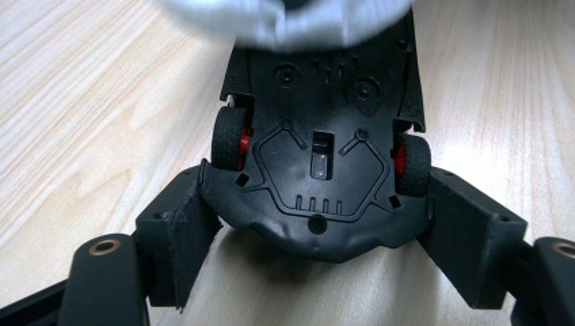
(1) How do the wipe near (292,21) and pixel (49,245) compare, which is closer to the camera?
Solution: The wipe near (292,21).
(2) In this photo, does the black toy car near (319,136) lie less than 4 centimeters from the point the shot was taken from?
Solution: No.
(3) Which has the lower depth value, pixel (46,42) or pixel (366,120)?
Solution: Pixel (366,120).
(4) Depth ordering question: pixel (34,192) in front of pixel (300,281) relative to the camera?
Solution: No.
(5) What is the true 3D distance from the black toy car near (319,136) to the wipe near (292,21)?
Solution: About 3.6 centimeters.
